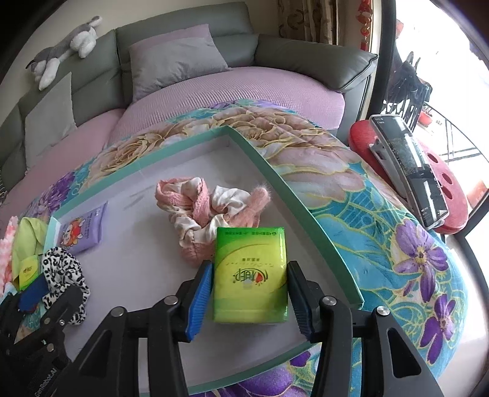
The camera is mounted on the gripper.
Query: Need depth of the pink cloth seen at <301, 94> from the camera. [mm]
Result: The pink cloth seen at <301, 94> sits about 476 millimetres away.
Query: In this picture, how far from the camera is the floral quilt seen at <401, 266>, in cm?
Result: It's about 11.4 centimetres away.
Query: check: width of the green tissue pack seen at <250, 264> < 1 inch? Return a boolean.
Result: false
